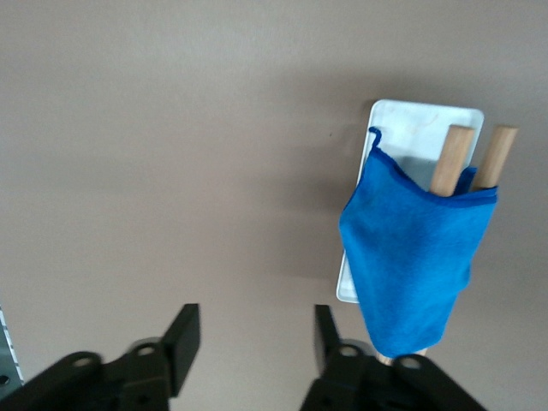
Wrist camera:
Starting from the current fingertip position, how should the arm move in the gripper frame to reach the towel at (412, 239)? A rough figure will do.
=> Right 4 inches, up 1 inch and forward 3 inches
